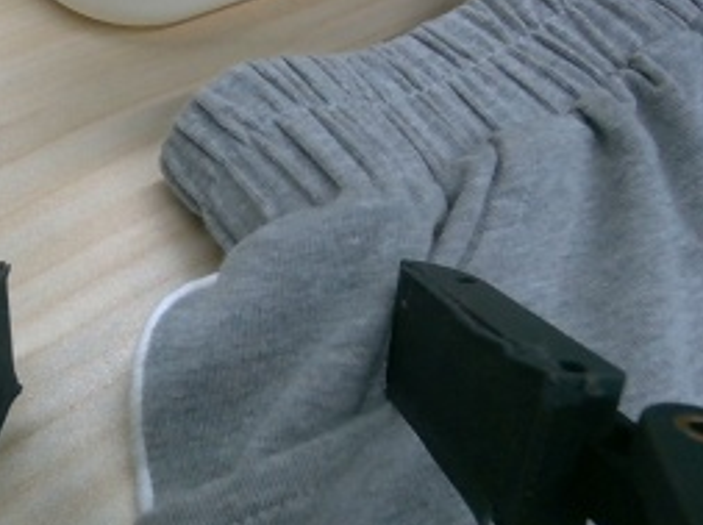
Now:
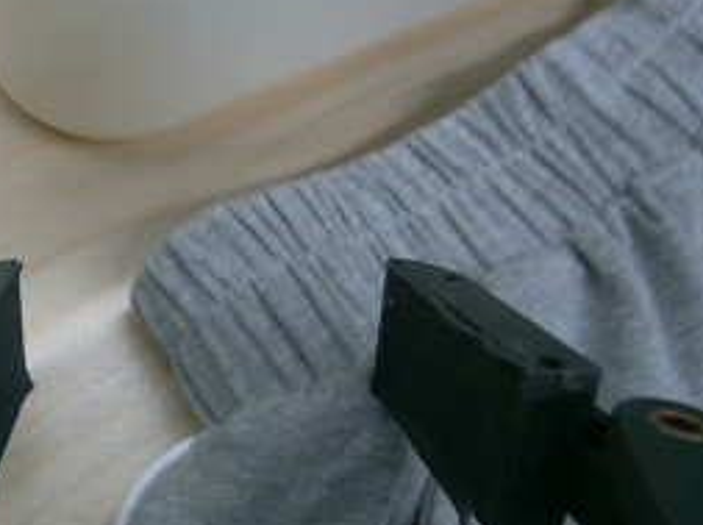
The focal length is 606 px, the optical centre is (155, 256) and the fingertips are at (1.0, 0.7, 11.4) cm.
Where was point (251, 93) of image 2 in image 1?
out of view
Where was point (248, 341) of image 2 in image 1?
[276, 172]
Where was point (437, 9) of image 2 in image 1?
out of view
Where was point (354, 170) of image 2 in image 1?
[365, 53]
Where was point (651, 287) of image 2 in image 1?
[656, 140]
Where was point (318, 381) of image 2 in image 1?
[342, 195]
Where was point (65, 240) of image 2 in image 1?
[91, 111]
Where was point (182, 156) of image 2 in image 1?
[202, 45]
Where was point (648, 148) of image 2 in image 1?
[647, 24]
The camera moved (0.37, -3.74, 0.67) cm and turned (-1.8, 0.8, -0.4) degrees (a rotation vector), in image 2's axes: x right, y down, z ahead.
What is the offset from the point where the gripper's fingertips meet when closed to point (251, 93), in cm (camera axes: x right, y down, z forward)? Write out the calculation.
Match in image 1: out of view, so can't triangulate
Estimated depth ≈ 15.9 cm
Right of the camera = (x − centre x) × depth ÷ focal length = (251 − 155) × 15.9 ÷ 606 = 2.5 cm
Down from the camera = (y − centre y) × depth ÷ focal length = (93 − 256) × 15.9 ÷ 606 = -4.3 cm
From the fingertips = (right, down, depth) − fingertips = (2.5, -4.3, 15.9) − (1.0, 0.7, 11.4) = (1.5, -5.0, 4.5) cm
Is that point where the fingertips would close? no
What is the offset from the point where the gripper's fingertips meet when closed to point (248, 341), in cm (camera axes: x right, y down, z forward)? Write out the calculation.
Match in image 1: (276, 172)
Lens distortion: small
With the camera's turn undone = (276, 172) rotated by (1.8, -0.8, 0.4) degrees = (268, 154)
Shift in y = 154 − 341 = -187 px
Pixels from centre = 154 − 256 = -102 px
Depth = (focal length × move down − pixels from centre × move ahead) ÷ shift = (606 × (-3.74) − (-102) × 0.67) ÷ (-187) = (-2266.44 − (-68.34)) ÷ (-187) = -2198.1 ÷ (-187) = 11.8 cm
Right of the camera = (x − centre x) × depth ÷ focal length = (248 − 155) × 11.8 ÷ 606 = 1.8 cm
Down from the camera = (y − centre y) × depth ÷ focal length = (341 − 256) × 11.8 ÷ 606 = 1.7 cm
From the fingertips = (right, down, depth) − fingertips = (1.8, 1.7, 11.8) − (1.0, 0.7, 11.4) = (0.8, 1.0, 0.4) cm
Is that point where the fingertips would close? maybe
